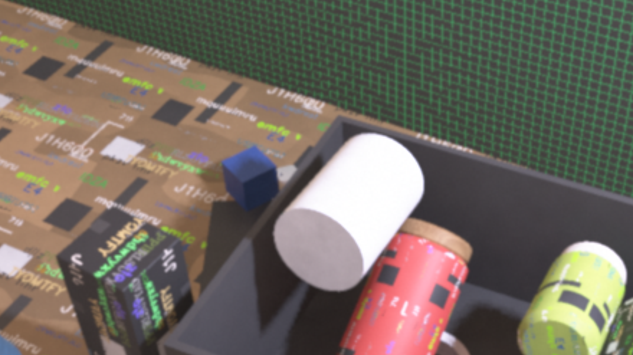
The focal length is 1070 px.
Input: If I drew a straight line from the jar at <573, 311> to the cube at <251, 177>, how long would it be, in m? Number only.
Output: 0.443
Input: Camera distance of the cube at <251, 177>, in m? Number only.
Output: 1.139
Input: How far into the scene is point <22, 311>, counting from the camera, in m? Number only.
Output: 1.078
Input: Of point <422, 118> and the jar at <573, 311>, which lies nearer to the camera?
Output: jar at <573, 311>
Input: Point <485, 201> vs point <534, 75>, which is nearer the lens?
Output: point <485, 201>
